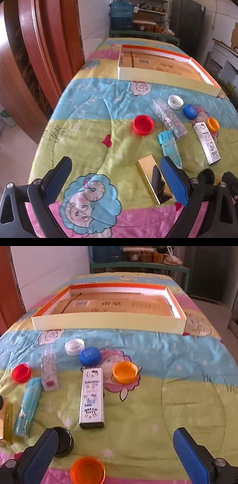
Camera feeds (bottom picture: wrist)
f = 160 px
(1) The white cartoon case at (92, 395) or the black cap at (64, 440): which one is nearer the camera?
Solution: The black cap is closer to the camera.
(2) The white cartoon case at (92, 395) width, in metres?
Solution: My estimate is 0.025m.
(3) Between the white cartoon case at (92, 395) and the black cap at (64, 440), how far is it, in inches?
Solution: Best guess: 2.3in.
